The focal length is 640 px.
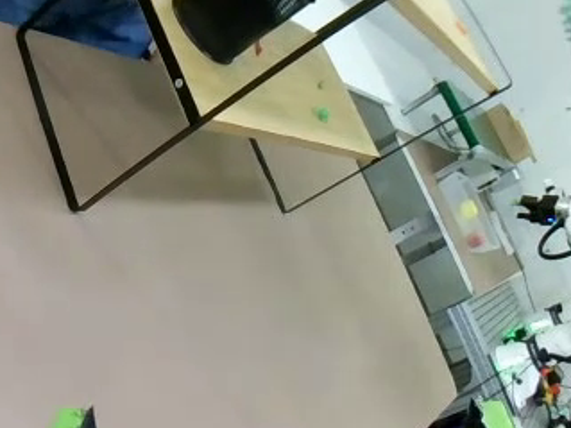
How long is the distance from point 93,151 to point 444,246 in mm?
1861

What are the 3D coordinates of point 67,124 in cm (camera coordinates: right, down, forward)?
(-22.4, -9.4, 63.6)

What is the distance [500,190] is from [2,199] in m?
3.383

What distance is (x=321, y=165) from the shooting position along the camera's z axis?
1.166 meters

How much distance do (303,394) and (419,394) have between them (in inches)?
14.53

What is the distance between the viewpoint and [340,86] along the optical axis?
0.864 metres

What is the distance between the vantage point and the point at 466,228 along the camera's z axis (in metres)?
2.549

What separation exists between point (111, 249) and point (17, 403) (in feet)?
0.667

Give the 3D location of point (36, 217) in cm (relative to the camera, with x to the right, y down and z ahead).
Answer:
(-22.0, 0.1, 54.3)

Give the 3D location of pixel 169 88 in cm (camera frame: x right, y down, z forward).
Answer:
(-15.5, -17.0, 84.9)

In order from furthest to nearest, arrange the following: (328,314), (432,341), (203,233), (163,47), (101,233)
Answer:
1. (432,341)
2. (328,314)
3. (203,233)
4. (101,233)
5. (163,47)

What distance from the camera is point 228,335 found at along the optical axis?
691 mm

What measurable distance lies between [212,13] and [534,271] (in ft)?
12.635

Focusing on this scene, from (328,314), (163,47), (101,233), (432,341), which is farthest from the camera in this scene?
(432,341)

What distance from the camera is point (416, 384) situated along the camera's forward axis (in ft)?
3.443

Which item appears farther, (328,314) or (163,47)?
(328,314)

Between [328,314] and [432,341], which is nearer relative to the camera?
[328,314]

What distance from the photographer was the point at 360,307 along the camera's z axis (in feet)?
3.322

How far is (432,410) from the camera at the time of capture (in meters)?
1.054

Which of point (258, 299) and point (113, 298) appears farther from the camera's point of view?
point (258, 299)

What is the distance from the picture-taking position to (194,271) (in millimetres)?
697

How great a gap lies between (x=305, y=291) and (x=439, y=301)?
1587 millimetres

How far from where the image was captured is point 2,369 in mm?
436
